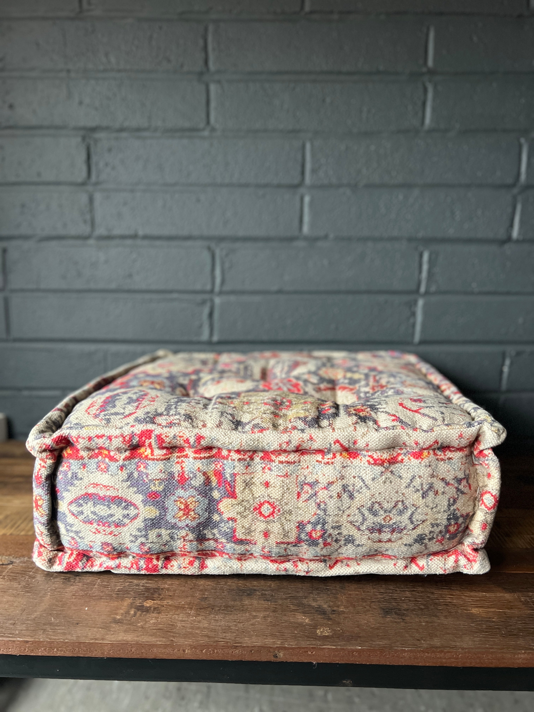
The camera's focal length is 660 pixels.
Input: Estimate depth: the single brick near (320,46).
Options: 106.8 cm | 68.4 cm | 43.7 cm
Output: 106.8 cm
Input: Which of the two, the point at (300,502) or the point at (108,300), is further from the camera?
Options: the point at (300,502) | the point at (108,300)
Output: the point at (108,300)
Input: Looking at this photo, what's the depth of the square floor cushion?
Options: 44.1 cm | 73.9 cm
Output: 73.9 cm
Input: Which of the point at (255,423) and the point at (371,223) is at the front, depth-wise?
Options: the point at (371,223) | the point at (255,423)
Output: the point at (255,423)
